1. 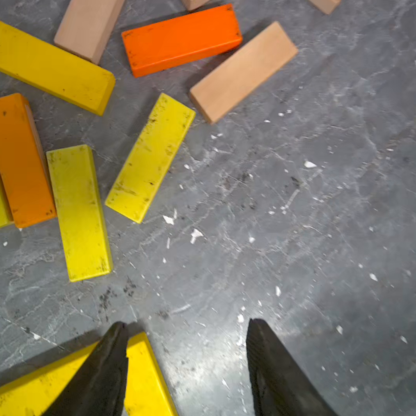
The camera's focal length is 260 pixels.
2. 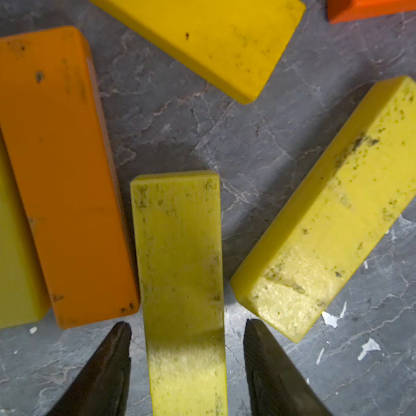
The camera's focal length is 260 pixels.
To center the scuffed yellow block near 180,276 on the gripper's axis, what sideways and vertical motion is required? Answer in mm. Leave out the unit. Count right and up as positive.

(-3, 23)

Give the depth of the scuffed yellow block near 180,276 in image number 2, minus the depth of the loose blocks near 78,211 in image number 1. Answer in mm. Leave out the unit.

-98

